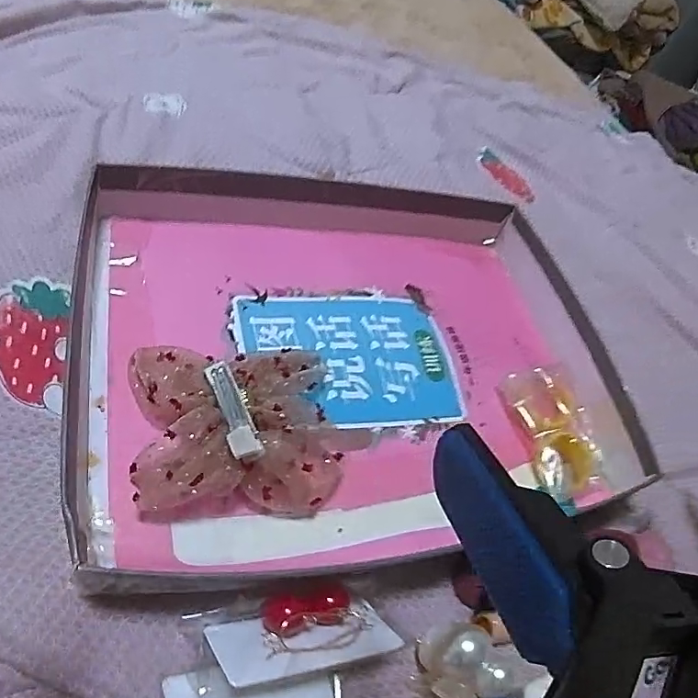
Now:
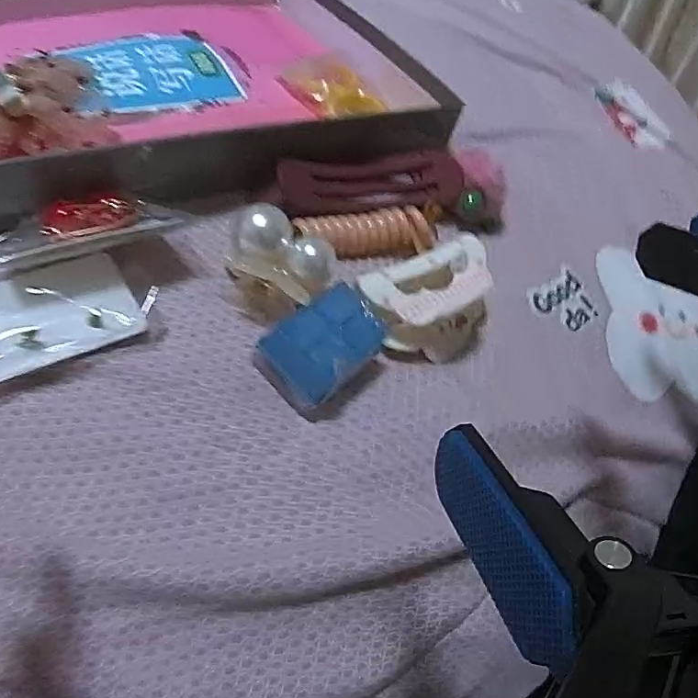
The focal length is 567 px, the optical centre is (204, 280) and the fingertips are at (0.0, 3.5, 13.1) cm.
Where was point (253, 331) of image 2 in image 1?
out of view
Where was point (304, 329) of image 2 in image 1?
out of view
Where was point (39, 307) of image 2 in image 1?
out of view
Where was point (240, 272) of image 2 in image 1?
[433, 682]
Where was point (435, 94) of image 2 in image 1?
[643, 458]
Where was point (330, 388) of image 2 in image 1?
out of view
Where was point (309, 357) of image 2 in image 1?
out of view
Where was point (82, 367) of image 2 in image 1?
out of view
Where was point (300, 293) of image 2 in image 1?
out of view
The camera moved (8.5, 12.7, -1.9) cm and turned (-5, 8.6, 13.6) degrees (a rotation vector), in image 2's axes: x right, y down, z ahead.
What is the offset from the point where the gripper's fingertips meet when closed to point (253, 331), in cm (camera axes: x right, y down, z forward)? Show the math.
Same point in image 1: out of view, so can't triangulate
Depth by eye ≈ 21.9 cm
Right of the camera = (x - centre x) × depth / focal length = (253 - 204) × 21.9 / 567 = 1.9 cm
Down from the camera = (y - centre y) × depth / focal length = (331 - 280) × 21.9 / 567 = 2.0 cm
Offset = (right, down, depth) - fingertips = (1.9, 2.0, 21.9) - (0.0, 3.5, 13.1) = (1.9, -1.5, 8.8) cm
Between the fingers? no
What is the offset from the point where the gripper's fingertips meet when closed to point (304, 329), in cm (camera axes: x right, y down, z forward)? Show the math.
Same point in image 1: out of view, so can't triangulate
Depth by eye ≈ 19.9 cm
Right of the camera = (x - centre x) × depth / focal length = (304 - 204) × 19.9 / 567 = 3.5 cm
Down from the camera = (y - centre y) × depth / focal length = (329 - 280) × 19.9 / 567 = 1.7 cm
Offset = (right, down, depth) - fingertips = (3.5, 1.7, 19.9) - (0.0, 3.5, 13.1) = (3.5, -1.8, 6.8) cm
Between the fingers? no
